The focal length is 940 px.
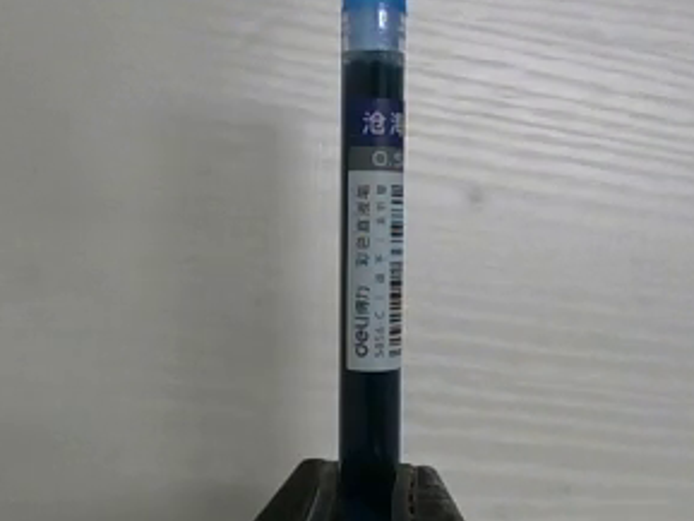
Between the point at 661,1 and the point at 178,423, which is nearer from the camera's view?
the point at 178,423

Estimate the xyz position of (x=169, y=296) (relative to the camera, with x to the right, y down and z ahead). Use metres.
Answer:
(-0.034, 0.007, 0.185)

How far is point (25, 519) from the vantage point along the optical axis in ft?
0.586

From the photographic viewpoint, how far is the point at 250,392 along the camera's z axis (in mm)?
187

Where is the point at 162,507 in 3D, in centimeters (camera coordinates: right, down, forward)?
(-3.6, 4.9, 18.3)

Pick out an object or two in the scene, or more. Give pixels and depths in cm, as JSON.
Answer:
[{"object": "blue pen", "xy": [371, 200], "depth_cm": 14.2}]

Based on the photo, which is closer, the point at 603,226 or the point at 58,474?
the point at 58,474

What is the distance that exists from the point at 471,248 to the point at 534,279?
15 millimetres

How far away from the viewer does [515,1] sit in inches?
7.87

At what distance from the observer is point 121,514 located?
0.182m

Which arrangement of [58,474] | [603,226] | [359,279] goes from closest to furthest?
1. [359,279]
2. [58,474]
3. [603,226]

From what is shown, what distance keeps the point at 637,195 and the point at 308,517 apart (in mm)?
122

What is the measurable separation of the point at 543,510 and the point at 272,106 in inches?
3.98

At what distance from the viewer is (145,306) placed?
0.605ft

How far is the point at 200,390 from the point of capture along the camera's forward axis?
185 millimetres

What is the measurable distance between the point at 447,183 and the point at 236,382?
59 mm

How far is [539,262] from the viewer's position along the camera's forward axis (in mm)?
199

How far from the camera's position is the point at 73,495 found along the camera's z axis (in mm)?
180
